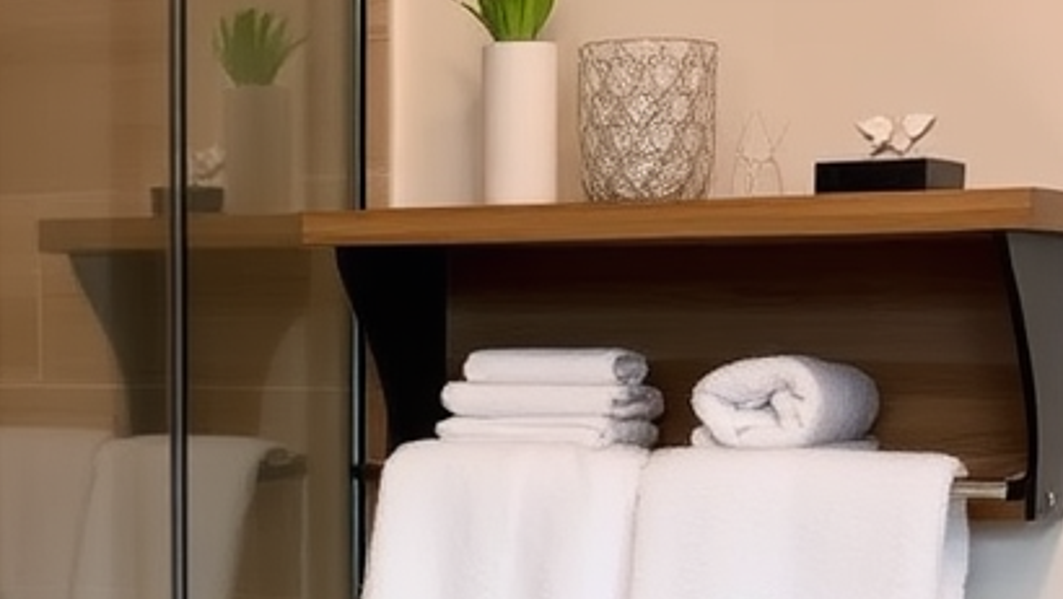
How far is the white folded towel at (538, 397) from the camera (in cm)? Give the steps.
Edges: (441, 398), (663, 401)
Physical size ≈ 16.6 cm
Apparent size = √((663 - 441)² + (401 - 398)²) = 222 px
Focal length ≈ 2920 px
Depth = focal length × physical size / apparent size = 2920 × 16.6 / 222 = 218.3 cm
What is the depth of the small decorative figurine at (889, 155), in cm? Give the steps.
Edges: (812, 173), (964, 167)
Physical size ≈ 10.5 cm
Apparent size = √((964 - 812)² + (173 - 167)²) = 152 px
Depth = focal length × physical size / apparent size = 2920 × 10.5 / 152 = 201.7 cm
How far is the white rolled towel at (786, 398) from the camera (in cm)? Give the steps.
Edges: (692, 403), (879, 403)
Physical size ≈ 13.4 cm
Apparent size = 879 - 692 = 187 px
Depth = focal length × physical size / apparent size = 2920 × 13.4 / 187 = 209.2 cm
